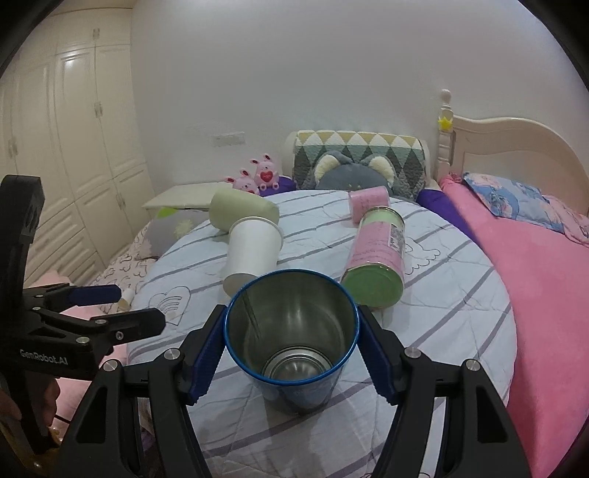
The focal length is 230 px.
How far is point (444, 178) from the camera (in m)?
0.99
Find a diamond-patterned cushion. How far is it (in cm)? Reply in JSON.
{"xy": [404, 152], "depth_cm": 92.2}
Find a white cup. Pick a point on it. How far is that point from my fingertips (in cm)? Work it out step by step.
Where the fingertips would meet: pixel (292, 314), depth: about 12.9 cm
White cup: pixel (256, 239), depth: about 26.1 cm
Ahead = object depth - fingertip depth = 26.1 - 12.9 = 13.2 cm
Right of the fingertips: about -4.1 cm
Down from the fingertips: about -5.0 cm
Straight-line distance = sqrt(ahead^2 + right^2 + down^2) = sqrt(13.2^2 + (-4.1)^2 + (-5.0)^2) = 14.7 cm
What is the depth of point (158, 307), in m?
0.25
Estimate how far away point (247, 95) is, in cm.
111.2
